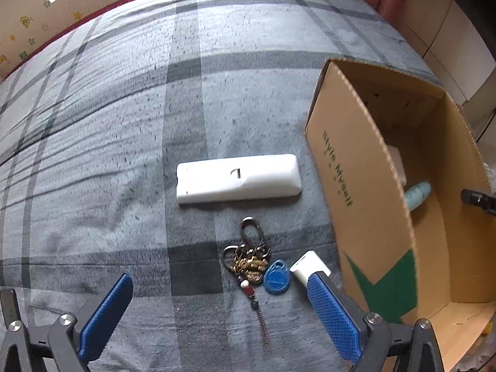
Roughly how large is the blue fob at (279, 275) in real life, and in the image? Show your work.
Actual size ~ 3.3 cm
Edge pixels: (268, 292), (287, 265)
Size in pixels = sqrt((287 - 268)**2 + (292 - 265)**2) = 33 px
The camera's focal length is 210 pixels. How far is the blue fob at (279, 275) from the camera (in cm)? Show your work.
Distance = focal length * actual size / size in pixels = 210 * 3.3 / 33 = 21.0 cm
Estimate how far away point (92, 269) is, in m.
0.225
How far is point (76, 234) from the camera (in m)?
0.241
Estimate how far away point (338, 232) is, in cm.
19.2
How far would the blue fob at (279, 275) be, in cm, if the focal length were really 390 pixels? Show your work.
Distance = focal length * actual size / size in pixels = 390 * 3.3 / 33 = 39.0 cm
